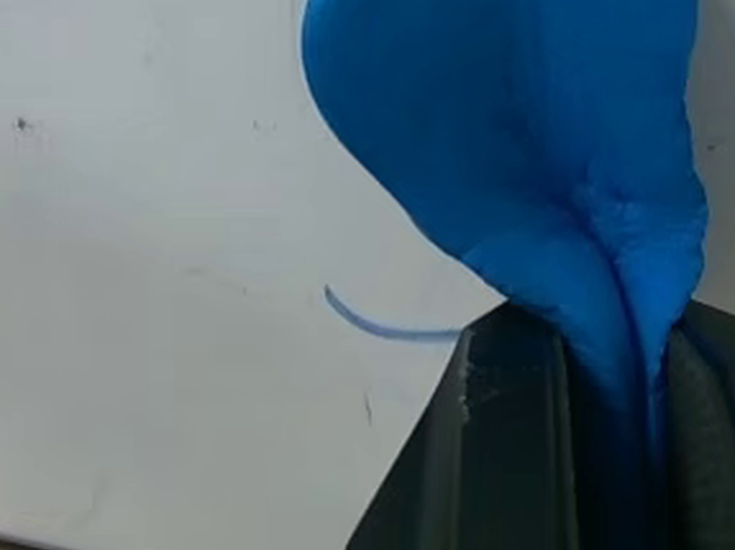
<question>Could you work out the distance between the eraser at (521,134) and point (467,24)? Tell me briefly.</question>
<answer>1.1 centimetres</answer>
<question>Could you work out the distance between point (90,218) and point (628,292)? Tell me briefly.</question>
<answer>7.0 centimetres</answer>
<question>Could you work out the distance between point (234,385) and point (472,438)? Tell me briefly.</question>
<answer>7.1 centimetres</answer>
<question>Could you work out the distance between point (508,16) and point (411,477)? Tell me briefly.</question>
<answer>3.8 centimetres</answer>
<question>So how far away from us is point (508,16) in this picture? Tell me briefly.</question>
<answer>Close to 8.1 centimetres.</answer>
<question>the depth at the eraser at (521,134)? Tell me briefly.</question>
<answer>About 8.6 centimetres from the camera.</answer>
<question>How much distance separates the camera from point (234,385)? Answer in a sentence.</question>
<answer>Its depth is about 13.9 centimetres.</answer>
